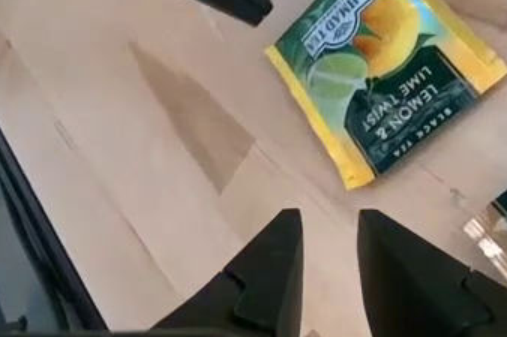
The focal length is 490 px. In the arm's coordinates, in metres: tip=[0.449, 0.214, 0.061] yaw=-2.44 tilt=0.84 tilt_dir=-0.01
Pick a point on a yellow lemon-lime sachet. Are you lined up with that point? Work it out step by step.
Yellow lemon-lime sachet: at (387, 66)
Where the gripper would land if lowered straight down: (449, 223)
Gap right in the picture ≈ -0.018 m
Gap up in the picture ≈ 0.055 m
Picture right, in the arm's axes = (cos(yaw), sin(yaw)) = (cos(-2.44), sin(-2.44)) = (-0.764, -0.645)
Picture up, in the arm's axes = (-sin(yaw), cos(yaw)) = (0.645, -0.764)
Move = gap right · picture right + gap up · picture up = -0.018 · (-0.764, -0.645) + 0.055 · (0.645, -0.764) = (0.049, -0.030) m
Goal = tip + move = (0.449, 0.214) + (0.049, -0.030) = (0.498, 0.184) m
Distance to move = √(0.049² + (-0.030)²) = 0.057 m
Lined up (within 0.02 m)? 0.057 ≥ 0.02, so no
